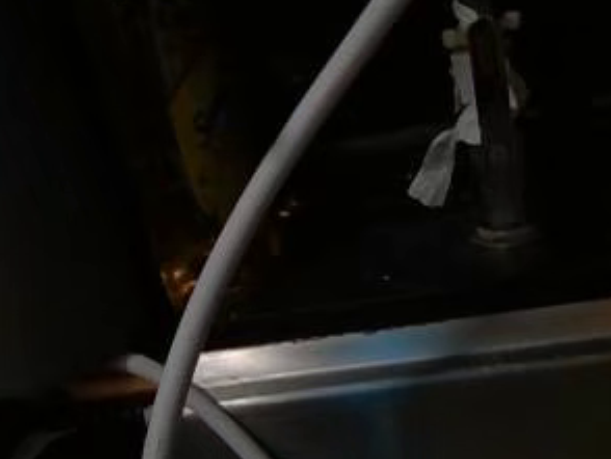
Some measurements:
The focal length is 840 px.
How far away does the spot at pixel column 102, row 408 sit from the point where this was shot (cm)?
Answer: 41.6 cm
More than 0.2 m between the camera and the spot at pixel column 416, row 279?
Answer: Yes
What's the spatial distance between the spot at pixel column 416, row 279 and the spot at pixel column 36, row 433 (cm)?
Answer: 20.7 cm
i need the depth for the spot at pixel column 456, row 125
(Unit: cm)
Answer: 39.5 cm
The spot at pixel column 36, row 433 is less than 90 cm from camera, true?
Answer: Yes
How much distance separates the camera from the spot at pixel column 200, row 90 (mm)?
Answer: 408 mm
